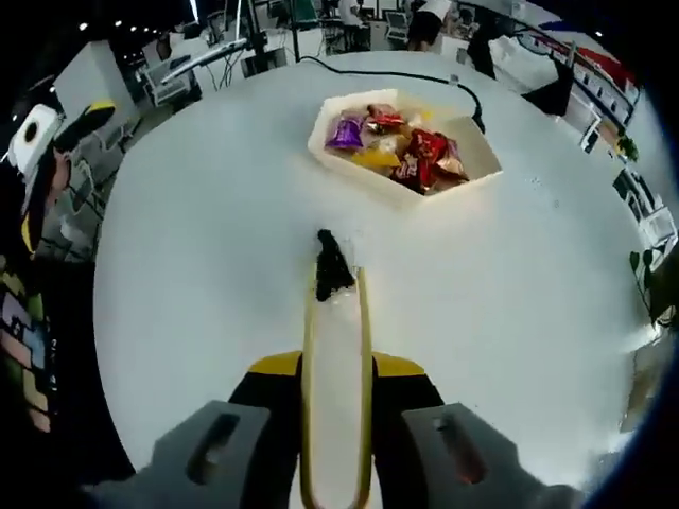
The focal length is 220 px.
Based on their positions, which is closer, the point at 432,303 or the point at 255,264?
the point at 432,303

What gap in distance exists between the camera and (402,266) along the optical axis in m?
0.157

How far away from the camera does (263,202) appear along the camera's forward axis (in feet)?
0.639

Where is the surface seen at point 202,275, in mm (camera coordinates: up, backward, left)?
(-19, -163, 113)

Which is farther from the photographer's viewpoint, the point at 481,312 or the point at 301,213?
the point at 301,213

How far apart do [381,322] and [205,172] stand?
0.258 m

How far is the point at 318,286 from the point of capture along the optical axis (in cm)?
14.9

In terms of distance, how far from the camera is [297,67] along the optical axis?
1.418 ft

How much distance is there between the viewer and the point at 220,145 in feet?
0.841

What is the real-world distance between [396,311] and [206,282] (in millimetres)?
148

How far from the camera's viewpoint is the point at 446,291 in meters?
0.145

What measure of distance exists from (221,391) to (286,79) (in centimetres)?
55.5

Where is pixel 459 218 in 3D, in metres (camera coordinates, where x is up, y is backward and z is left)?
(0.030, -0.174, -0.109)

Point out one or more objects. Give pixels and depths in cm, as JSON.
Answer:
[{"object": "white table", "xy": [202, 265], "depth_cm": 16.7}]

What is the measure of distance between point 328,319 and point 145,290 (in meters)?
0.183

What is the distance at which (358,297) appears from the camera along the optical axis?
0.487ft

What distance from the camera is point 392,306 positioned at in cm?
14.3

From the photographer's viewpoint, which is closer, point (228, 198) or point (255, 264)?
point (255, 264)
